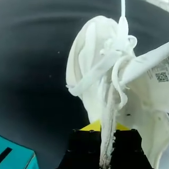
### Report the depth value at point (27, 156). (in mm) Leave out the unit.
178

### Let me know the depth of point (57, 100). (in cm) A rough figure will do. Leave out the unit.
20

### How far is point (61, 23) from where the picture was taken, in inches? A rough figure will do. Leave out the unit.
8

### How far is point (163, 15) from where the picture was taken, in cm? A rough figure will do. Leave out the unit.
21

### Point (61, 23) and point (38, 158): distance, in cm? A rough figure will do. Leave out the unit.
31

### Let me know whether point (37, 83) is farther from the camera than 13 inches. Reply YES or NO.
NO

